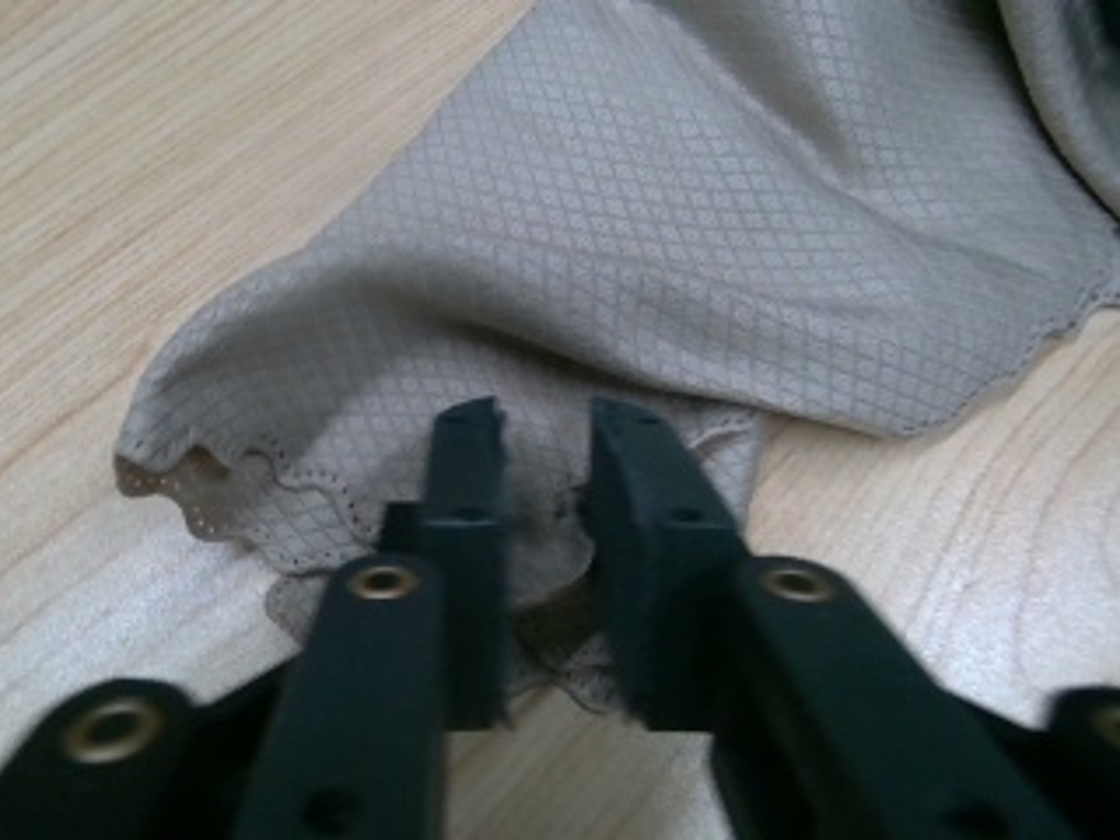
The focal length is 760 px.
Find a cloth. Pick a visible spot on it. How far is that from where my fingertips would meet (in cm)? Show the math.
Where the fingertips would meet: at (534, 471), depth ≈ 11.4 cm
Cloth: at (708, 225), depth ≈ 10.5 cm
Ahead = object depth - fingertip depth = 10.5 - 11.4 = -0.9 cm
Right of the fingertips ≈ 2.3 cm
Down from the fingertips ≈ -3.4 cm
Distance = √(ahead² + right² + down²) = √((-0.9)² + 2.3² + (-3.4)²) = 4.2 cm
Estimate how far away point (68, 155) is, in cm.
14.2
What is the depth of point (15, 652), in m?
0.109
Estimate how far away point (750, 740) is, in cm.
6.5
